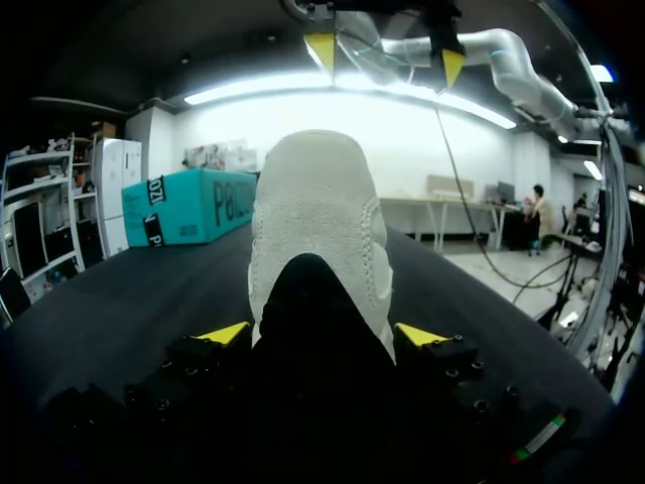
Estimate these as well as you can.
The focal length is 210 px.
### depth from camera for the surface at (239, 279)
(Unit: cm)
approx. 23.3 cm

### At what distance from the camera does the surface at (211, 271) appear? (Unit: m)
approx. 0.256 m

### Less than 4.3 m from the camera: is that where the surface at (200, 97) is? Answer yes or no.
yes

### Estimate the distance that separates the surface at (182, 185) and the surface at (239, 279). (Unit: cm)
approx. 27.8 cm

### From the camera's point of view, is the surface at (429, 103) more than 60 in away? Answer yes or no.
yes

